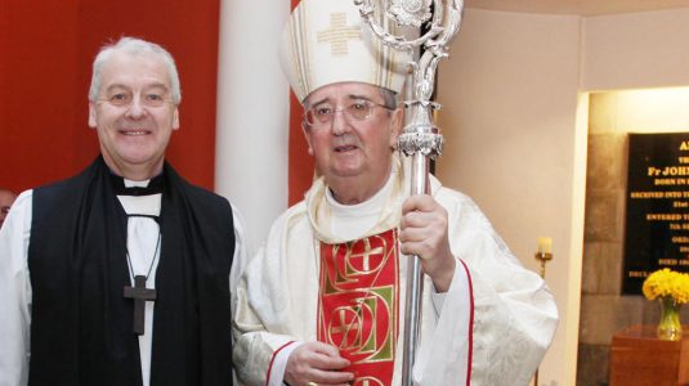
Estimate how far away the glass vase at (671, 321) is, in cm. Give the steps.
Endpoints: (669, 298), (669, 340)
True span ≈ 27.8 cm
Span in the image = 340 - 298 = 42 px
Focal length ≈ 1070 px
Depth = focal length × true span / span in the image = 1070 × 27.8 / 42 = 708.2 cm
